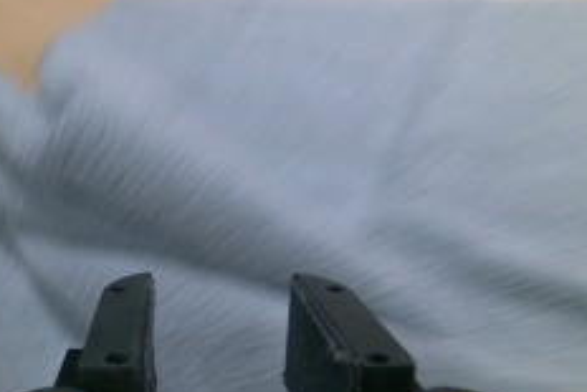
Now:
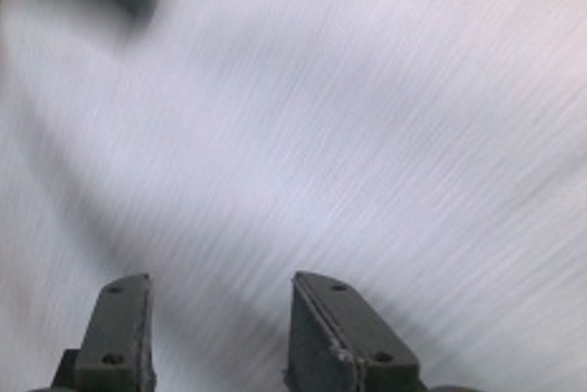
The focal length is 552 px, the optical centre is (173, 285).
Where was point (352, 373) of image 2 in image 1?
on the gripper
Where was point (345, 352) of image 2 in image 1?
on the gripper
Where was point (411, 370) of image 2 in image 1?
on the gripper
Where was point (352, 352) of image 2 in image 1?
on the gripper
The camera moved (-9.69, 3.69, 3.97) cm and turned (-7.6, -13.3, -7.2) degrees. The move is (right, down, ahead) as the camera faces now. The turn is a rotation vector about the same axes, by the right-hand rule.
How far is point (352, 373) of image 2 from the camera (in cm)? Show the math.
Match in image 1: it moves with the camera, so can't triangulate
Estimated depth ≈ 7.5 cm
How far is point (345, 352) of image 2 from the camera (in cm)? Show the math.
Match in image 1: it moves with the camera, so can't triangulate
Estimated depth ≈ 7.8 cm
